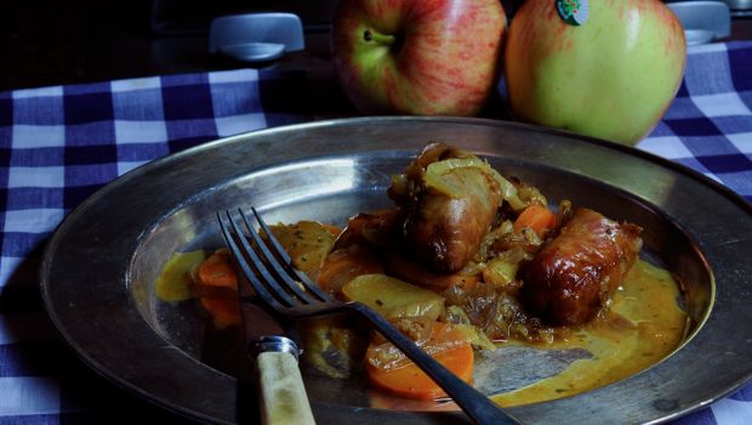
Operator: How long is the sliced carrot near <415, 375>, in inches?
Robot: 1.5 inches
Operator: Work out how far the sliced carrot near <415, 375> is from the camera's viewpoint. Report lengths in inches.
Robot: 20.7 inches
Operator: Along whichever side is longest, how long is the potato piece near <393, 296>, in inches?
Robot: 1.5 inches
